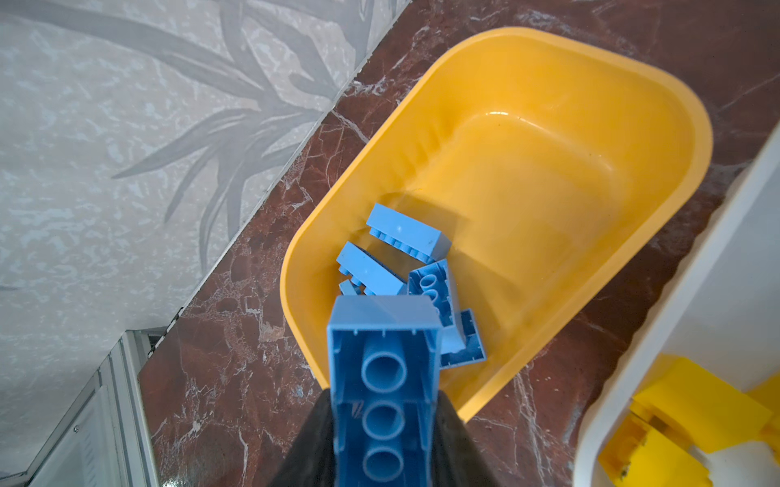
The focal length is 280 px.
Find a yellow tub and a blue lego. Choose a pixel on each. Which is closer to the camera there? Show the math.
Yellow tub: pixel (542, 147), depth ≈ 21.1 cm
Blue lego: pixel (383, 330), depth ≈ 8.2 cm
Depths: 8.2 < 21.1
Answer: blue lego
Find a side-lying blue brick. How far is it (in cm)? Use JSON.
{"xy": [472, 354], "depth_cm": 17.7}
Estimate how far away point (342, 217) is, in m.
0.234
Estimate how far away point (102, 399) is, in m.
0.391
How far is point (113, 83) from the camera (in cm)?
26.4
